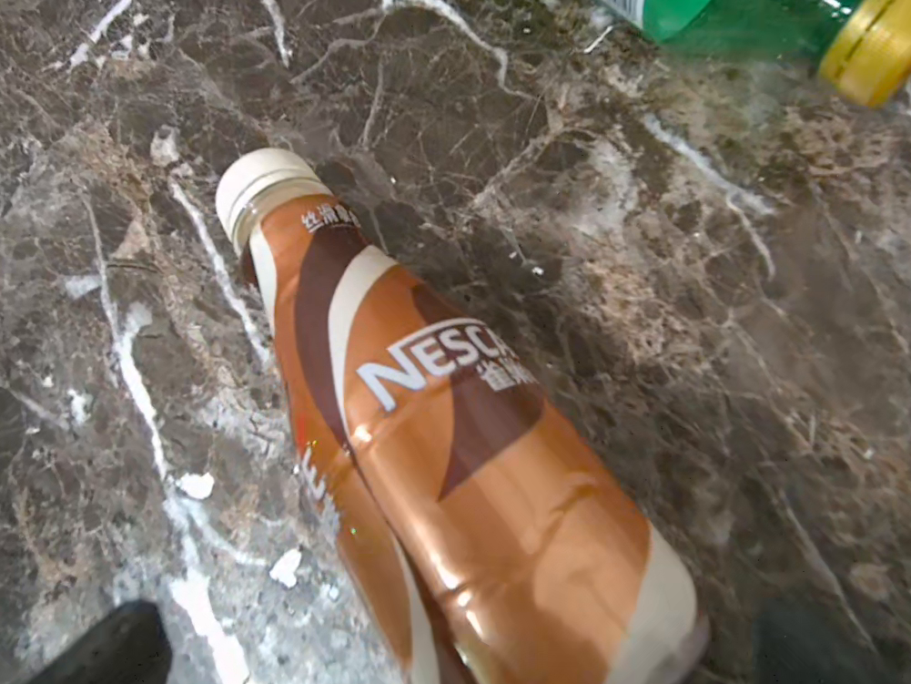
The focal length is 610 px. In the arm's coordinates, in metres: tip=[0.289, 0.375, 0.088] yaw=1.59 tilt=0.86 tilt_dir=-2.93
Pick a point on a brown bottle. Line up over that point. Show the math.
Brown bottle: pixel (530, 593)
Spot straight below the gripper: (472, 620)
Error right in the image ≈ 0.009 m
Error up in the image ≈ 0.005 m
Image right, in the arm's axes = (cos(yaw), sin(yaw)) = (cos(1.59), sin(1.59)) = (-0.019, 1.000)
Image up, in the arm's axes = (-sin(yaw), cos(yaw)) = (-1.000, -0.019)
Move = error right · image right + error up · image up = 0.009 · (-0.019, 1.000) + 0.005 · (-1.000, -0.019) = (-0.005, 0.009) m
New position = tip + move = (0.289, 0.375) + (-0.005, 0.009) = (0.284, 0.384) m
Length of the move = √((-0.005)² + 0.009²) = 0.010 m
Lined up before the move (within 0.02 m)? 0.010 < 0.02, so yes
